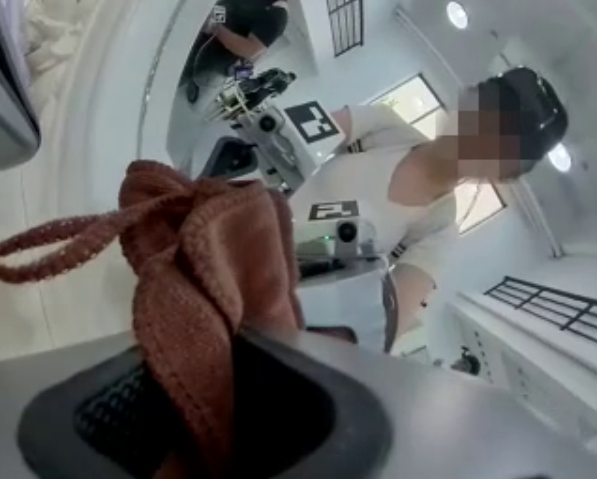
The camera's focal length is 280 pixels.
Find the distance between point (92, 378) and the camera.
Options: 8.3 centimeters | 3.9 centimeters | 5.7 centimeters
5.7 centimeters
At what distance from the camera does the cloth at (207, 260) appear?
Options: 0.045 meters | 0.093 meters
0.093 meters
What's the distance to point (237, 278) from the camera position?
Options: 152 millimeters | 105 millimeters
105 millimeters
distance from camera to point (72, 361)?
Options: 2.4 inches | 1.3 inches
2.4 inches
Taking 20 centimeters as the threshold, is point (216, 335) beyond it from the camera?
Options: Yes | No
No
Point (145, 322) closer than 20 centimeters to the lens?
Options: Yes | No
Yes
